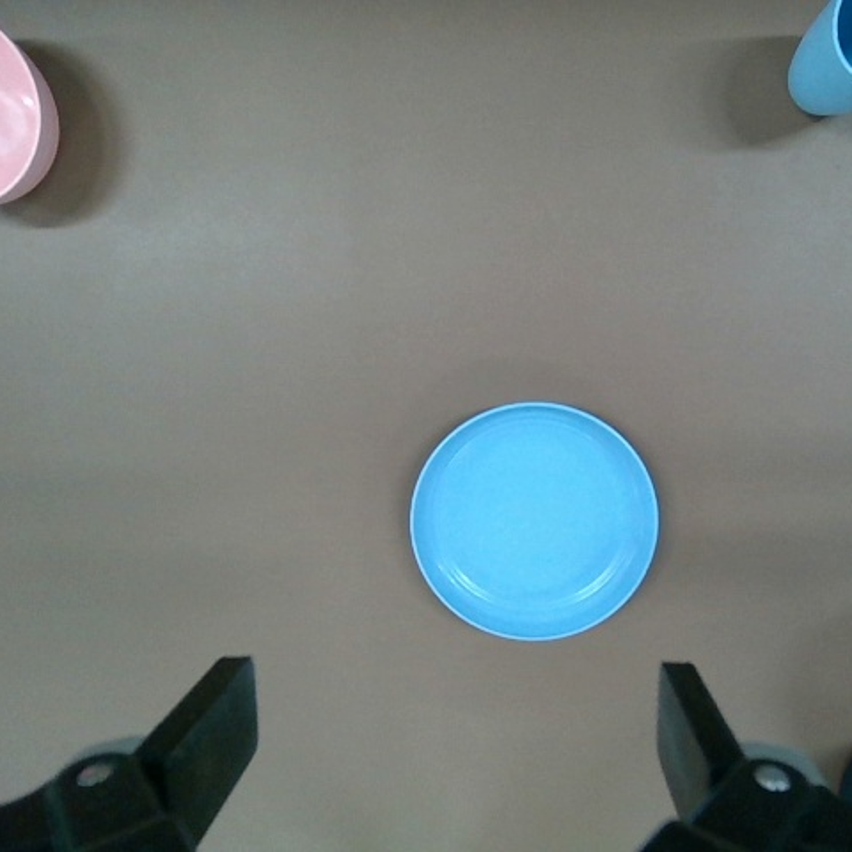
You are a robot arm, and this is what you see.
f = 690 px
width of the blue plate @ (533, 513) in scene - 20.0 cm
